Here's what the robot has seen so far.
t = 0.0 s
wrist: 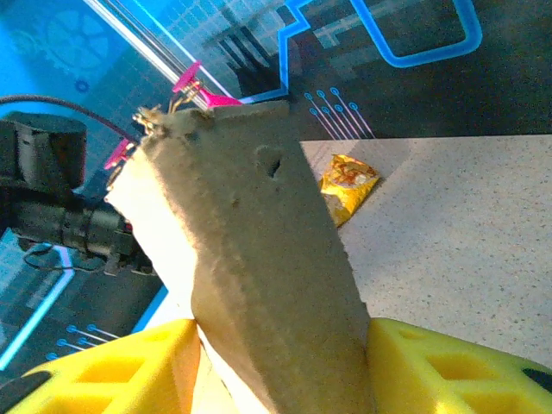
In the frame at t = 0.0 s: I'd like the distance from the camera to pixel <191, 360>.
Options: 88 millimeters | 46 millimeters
88 millimeters

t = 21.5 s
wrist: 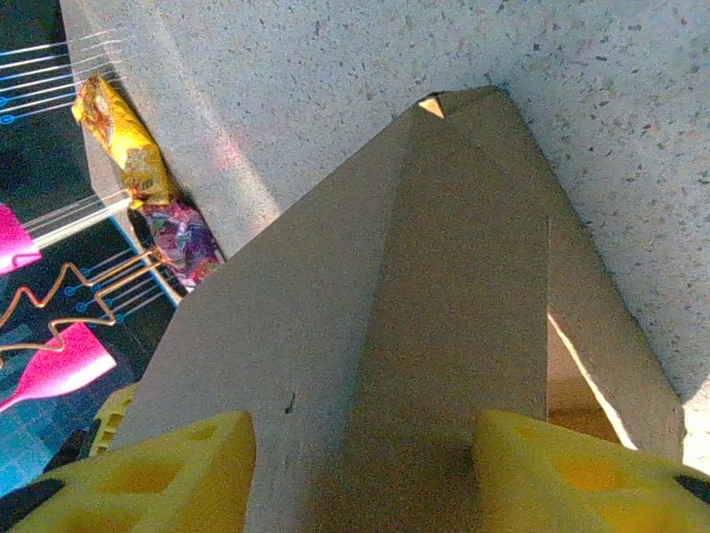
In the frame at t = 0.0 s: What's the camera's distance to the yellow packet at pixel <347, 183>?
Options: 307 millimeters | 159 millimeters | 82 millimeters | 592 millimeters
592 millimeters

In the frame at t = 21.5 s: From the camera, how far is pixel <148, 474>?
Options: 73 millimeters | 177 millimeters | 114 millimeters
73 millimeters

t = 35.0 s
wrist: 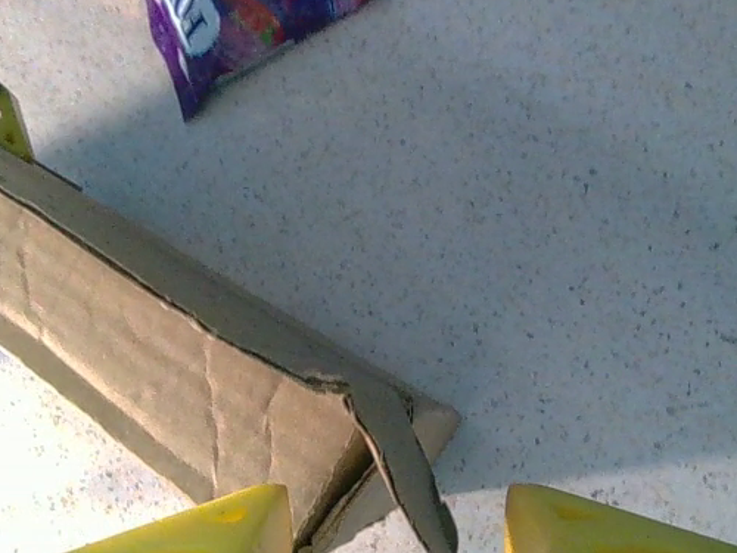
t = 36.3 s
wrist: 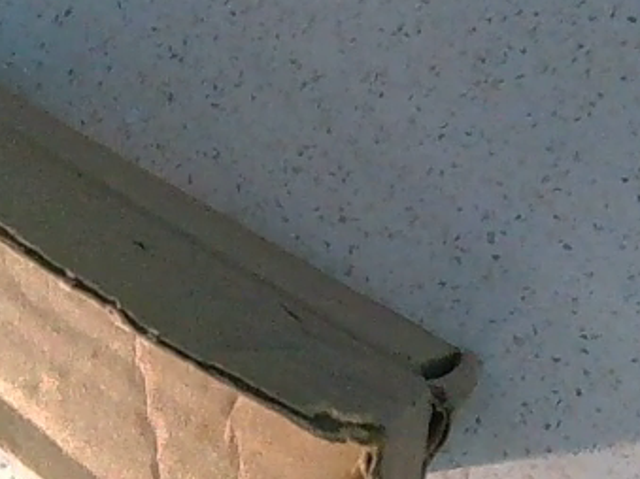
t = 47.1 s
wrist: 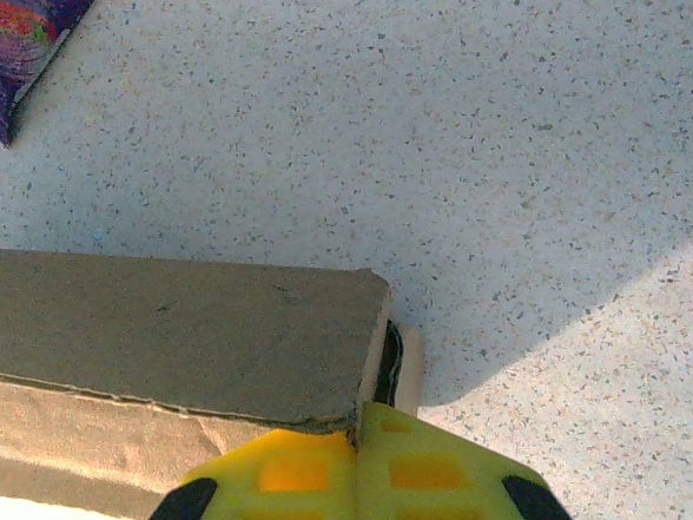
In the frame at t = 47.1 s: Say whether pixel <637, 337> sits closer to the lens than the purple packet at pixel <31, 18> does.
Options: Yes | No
Yes

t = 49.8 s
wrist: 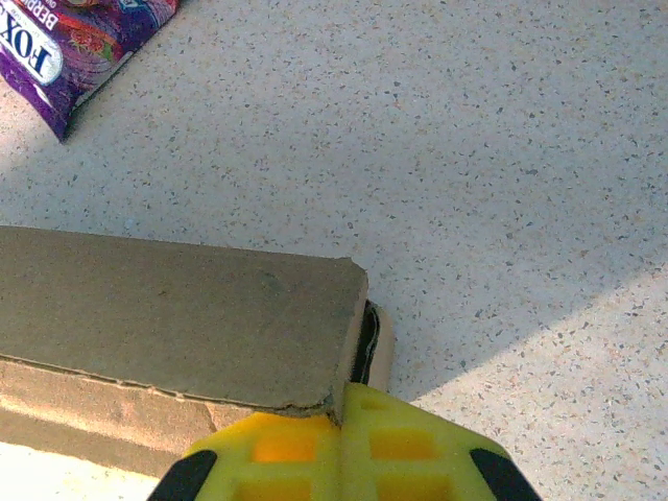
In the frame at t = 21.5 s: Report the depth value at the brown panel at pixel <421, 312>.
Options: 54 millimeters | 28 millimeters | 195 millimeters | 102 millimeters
102 millimeters

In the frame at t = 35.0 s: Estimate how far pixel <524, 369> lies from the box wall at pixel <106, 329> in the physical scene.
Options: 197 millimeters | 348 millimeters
197 millimeters

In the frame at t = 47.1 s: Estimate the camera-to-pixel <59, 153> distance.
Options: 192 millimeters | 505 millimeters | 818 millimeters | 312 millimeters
312 millimeters

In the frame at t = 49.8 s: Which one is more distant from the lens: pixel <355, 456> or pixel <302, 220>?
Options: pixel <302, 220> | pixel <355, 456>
pixel <302, 220>

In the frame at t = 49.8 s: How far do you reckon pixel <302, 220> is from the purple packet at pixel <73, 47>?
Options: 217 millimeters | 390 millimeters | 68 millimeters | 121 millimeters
217 millimeters

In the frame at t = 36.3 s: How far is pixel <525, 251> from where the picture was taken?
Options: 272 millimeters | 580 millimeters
272 millimeters

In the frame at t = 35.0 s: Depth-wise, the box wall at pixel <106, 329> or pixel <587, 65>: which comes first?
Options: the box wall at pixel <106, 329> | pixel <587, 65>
the box wall at pixel <106, 329>

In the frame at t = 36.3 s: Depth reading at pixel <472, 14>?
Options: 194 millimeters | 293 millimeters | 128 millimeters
293 millimeters

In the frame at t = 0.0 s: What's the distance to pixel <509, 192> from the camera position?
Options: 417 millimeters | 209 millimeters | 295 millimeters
417 millimeters

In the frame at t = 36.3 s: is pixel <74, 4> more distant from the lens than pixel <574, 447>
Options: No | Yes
Yes

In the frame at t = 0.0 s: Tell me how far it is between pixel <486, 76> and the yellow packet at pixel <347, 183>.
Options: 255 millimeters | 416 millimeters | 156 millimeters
255 millimeters

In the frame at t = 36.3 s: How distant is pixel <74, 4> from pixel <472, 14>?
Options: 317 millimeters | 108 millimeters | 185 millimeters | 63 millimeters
185 millimeters

